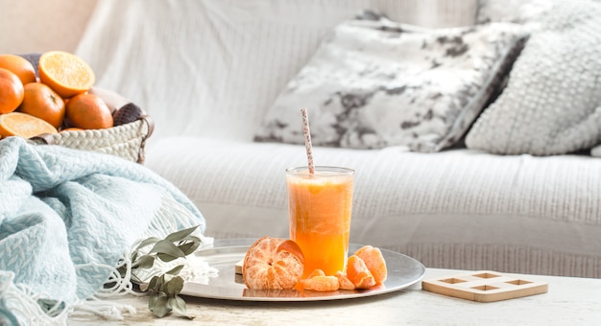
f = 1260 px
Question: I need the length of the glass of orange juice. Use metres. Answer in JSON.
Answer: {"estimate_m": 0.12}

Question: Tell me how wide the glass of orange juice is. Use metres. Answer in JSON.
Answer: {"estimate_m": 0.07}

